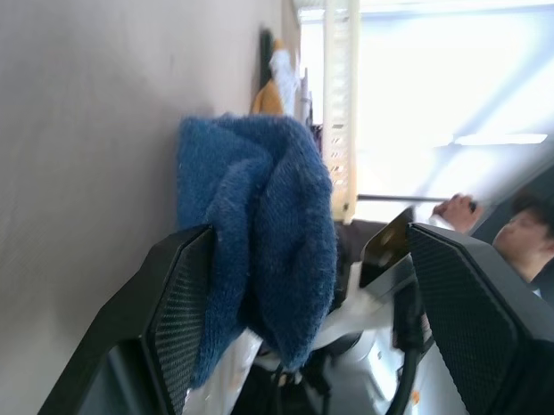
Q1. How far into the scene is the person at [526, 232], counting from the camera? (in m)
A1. 0.943

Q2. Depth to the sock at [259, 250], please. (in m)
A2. 0.111

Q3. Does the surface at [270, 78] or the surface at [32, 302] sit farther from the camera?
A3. surface at [270, 78]

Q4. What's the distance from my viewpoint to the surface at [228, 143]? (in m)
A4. 0.126

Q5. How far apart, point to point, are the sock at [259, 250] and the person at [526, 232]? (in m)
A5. 1.083

